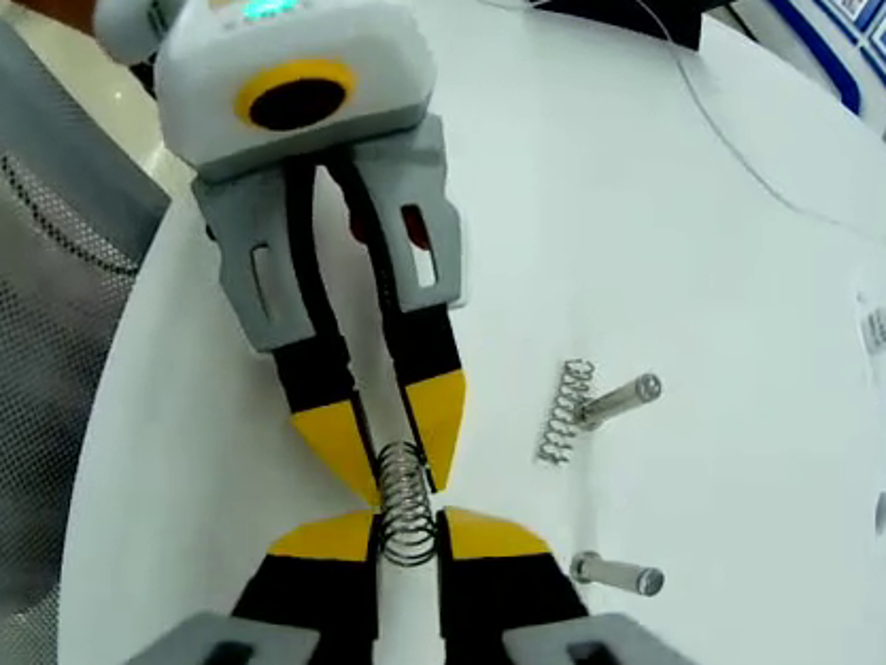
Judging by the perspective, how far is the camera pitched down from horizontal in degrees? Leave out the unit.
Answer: 67
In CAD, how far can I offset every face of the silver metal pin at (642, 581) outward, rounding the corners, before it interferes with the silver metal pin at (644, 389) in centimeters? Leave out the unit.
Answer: 6.1
